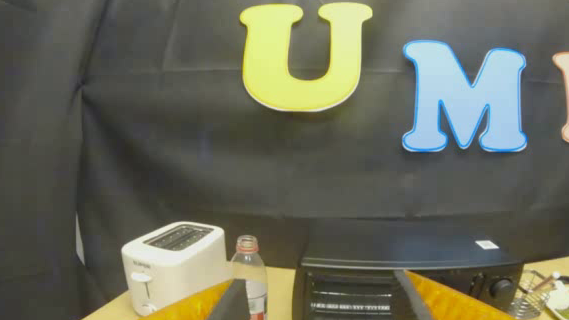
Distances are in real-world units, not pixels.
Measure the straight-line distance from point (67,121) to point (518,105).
About 125.7 cm, straight-line.
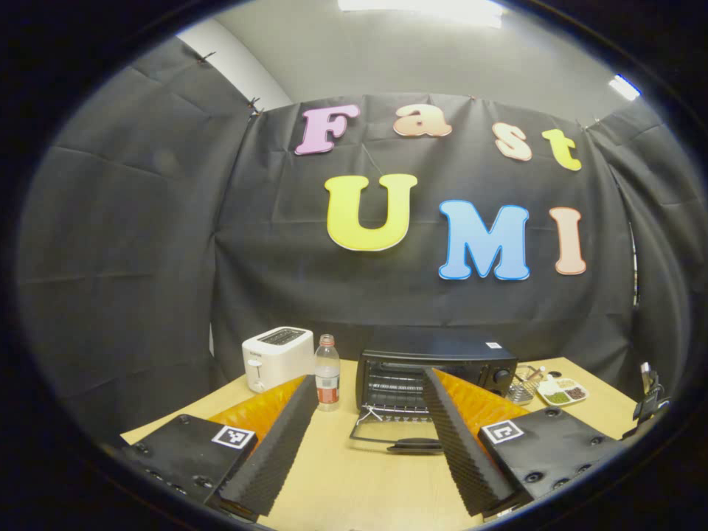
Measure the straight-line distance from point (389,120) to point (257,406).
About 117.9 cm, straight-line.
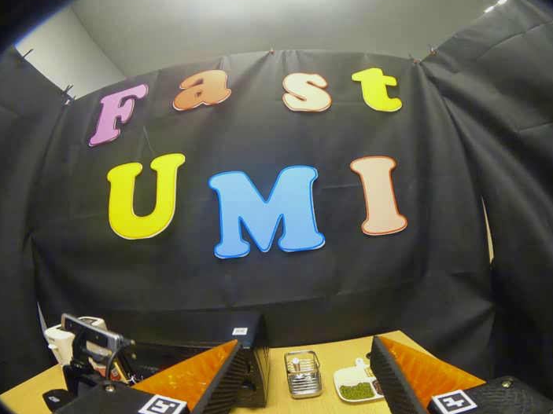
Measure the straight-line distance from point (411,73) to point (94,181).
About 146.8 cm, straight-line.
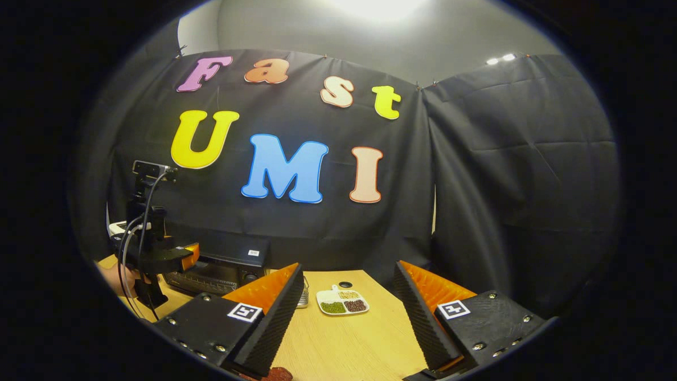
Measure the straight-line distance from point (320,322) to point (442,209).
About 83.5 cm, straight-line.
